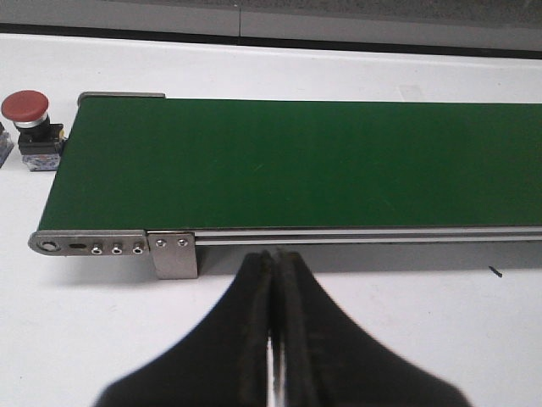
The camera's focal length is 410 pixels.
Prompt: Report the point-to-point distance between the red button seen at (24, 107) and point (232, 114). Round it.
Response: approx. 7 inches

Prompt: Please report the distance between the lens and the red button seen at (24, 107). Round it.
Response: approx. 14 inches

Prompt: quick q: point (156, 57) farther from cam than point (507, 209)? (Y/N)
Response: Y

